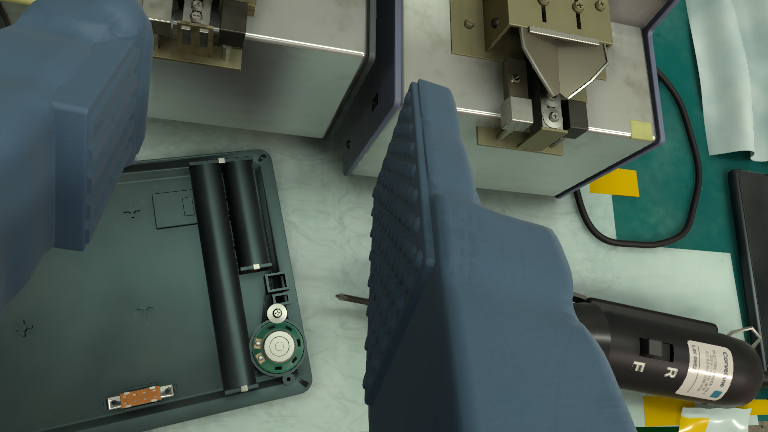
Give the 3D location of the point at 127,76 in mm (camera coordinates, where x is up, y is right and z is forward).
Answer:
(25, -46, 108)

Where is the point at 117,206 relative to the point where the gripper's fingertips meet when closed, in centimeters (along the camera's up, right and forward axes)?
(-1.4, -12.3, 13.1)

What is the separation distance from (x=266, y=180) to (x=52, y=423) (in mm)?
138

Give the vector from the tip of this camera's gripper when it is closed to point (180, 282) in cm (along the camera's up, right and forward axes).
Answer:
(-4.9, -9.4, 13.0)

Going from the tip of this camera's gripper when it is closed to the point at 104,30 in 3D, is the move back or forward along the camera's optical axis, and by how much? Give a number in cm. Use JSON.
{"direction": "back", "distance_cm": 3.6}

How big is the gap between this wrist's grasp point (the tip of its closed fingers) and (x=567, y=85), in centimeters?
12.4

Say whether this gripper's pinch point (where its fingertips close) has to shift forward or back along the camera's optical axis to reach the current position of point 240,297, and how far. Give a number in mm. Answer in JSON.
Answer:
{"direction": "forward", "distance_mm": 129}

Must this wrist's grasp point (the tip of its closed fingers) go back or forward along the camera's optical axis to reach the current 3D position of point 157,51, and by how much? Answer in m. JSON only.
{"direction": "forward", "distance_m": 0.077}

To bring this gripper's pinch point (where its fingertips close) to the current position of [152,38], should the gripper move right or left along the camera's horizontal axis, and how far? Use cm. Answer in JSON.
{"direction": "left", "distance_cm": 4.7}

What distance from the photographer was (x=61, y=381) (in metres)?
0.25

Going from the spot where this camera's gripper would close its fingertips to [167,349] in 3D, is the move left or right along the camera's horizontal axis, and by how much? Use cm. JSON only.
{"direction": "left", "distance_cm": 9.6}

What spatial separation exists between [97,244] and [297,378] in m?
0.11

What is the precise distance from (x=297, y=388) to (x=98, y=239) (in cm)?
11.1

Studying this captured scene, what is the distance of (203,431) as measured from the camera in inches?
10.28

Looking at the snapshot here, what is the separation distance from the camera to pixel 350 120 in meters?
0.30

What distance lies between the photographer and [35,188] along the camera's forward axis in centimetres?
8.6

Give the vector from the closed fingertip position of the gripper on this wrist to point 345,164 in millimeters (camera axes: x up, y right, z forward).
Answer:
(8, -21, 164)

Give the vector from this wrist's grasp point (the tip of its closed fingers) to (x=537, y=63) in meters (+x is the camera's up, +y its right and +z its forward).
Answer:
(0.041, 0.059, 0.090)

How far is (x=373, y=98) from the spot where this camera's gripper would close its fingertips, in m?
0.12

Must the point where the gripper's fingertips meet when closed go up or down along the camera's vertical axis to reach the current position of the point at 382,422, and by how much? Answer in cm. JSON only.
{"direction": "down", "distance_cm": 4.8}
